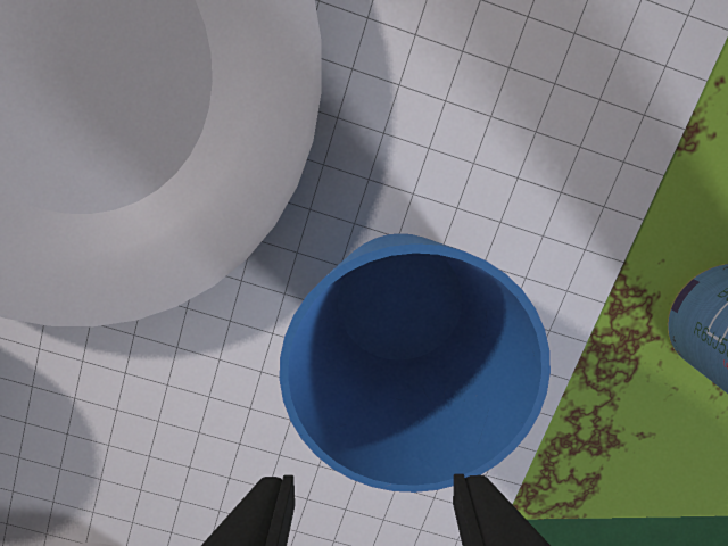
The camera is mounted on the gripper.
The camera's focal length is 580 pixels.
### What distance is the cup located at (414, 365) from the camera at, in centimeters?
27.0 centimeters

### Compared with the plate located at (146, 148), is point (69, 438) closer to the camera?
no

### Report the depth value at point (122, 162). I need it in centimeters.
25.0 centimeters

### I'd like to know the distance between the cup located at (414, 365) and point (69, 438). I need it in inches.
7.0 inches

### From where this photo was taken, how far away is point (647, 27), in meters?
0.240 meters

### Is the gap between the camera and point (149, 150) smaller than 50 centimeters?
yes

